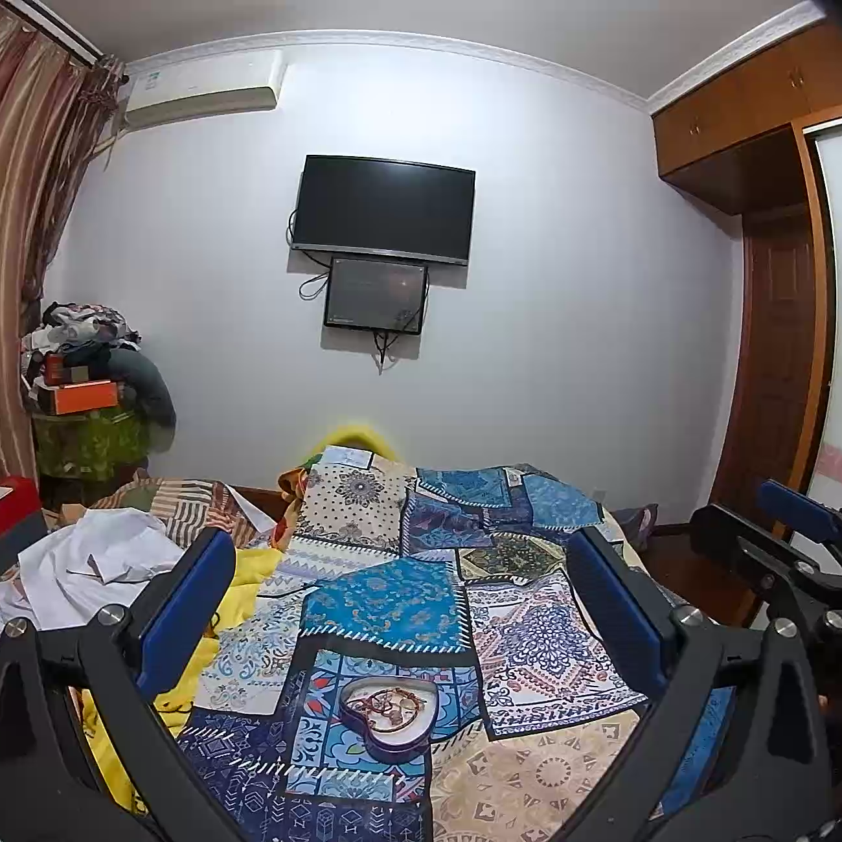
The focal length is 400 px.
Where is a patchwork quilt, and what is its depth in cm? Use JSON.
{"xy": [541, 646], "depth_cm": 39.1}
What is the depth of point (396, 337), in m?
1.664
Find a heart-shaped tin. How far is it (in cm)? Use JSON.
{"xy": [390, 719], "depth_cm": 29.7}
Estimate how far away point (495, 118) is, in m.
1.463
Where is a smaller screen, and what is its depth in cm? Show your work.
Location: (376, 294)
Edges: (327, 290), (423, 300)
Apparent size = √((423 − 327)² + (300 − 290)²) = 97 px
Physical size ≈ 39.0 cm
Depth = focal length × physical size / apparent size = 400 × 39.0 / 97 = 160.8 cm
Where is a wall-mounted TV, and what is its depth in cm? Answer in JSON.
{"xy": [385, 207], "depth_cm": 148.3}
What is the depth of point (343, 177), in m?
1.444
